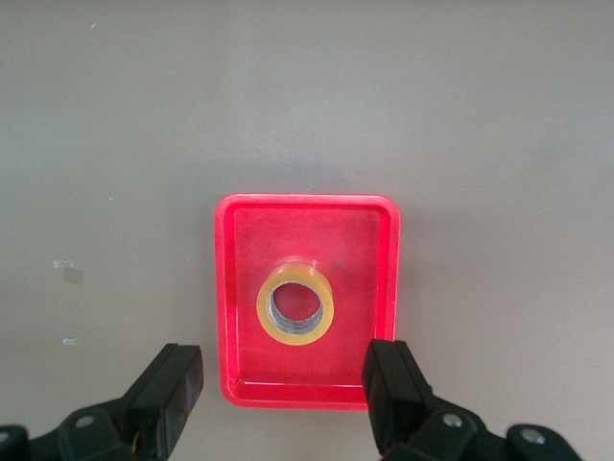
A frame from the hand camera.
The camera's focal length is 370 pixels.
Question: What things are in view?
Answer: A red tray, a roll of tape, two black gripper fingers, a grey surface and a few small pale scraps on it.

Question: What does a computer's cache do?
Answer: It keeps frequently used data close at hand so that it can be accessed faster.

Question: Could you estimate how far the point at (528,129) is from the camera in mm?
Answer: 526 mm

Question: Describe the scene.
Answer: A shallow red tray with rounded corners rests on a plain grey surface, holding a roll of yellowish tape. Two black gripper fingers reach in from the bottom of the view, one on each side. A few small pale scraps are stuck to the surface on the left.

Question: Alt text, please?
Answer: A roll of yellowish tape sits in a red tray on a grey surface, with two black gripper fingers in the foreground.

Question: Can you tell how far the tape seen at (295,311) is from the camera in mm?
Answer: 581 mm

